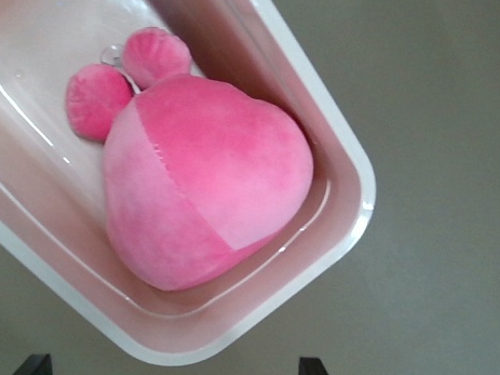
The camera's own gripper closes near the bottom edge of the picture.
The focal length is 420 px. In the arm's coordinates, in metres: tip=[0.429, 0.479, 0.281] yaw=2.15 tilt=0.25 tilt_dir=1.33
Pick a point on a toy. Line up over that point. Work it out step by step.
Toy: pixel (208, 166)
Where the gripper would land: (155, 235)
Error right in the picture ≈ 0.039 m
Error up in the picture ≈ 0.051 m
Picture right, in the arm's axes = (cos(yaw), sin(yaw)) = (cos(2.15), sin(2.15)) = (-0.547, 0.837)
Picture up, in the arm's axes = (-sin(yaw), cos(yaw)) = (-0.837, -0.547)
Move = error right × picture right + error up × picture up = 0.039 × (-0.547, 0.837) + 0.051 × (-0.837, -0.547) = (-0.064, 0.005) m
New position = tip + move = (0.429, 0.479) + (-0.064, 0.005) = (0.365, 0.484) m
Length of the move = √((-0.064)² + 0.005²) = 0.064 m
Lined up already (within 0.02 m)? 0.064 ≥ 0.02, so no
